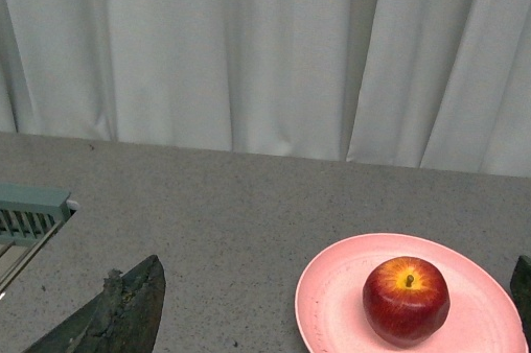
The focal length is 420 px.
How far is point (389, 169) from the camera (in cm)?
71.4
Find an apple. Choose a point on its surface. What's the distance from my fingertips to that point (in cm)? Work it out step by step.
Where the fingertips would meet: at (337, 268), depth ≈ 10.2 cm
Apple: at (406, 291), depth ≈ 37.7 cm
Forward = object depth − fingertip depth = 37.7 − 10.2 = 27.5 cm
Right of the fingertips ≈ 9.0 cm
Down from the fingertips ≈ 7.1 cm
Distance = √(forward² + right² + down²) = √(27.5² + 9.0² + 7.1²) = 29.8 cm
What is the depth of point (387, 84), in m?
0.639
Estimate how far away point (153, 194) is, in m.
0.623
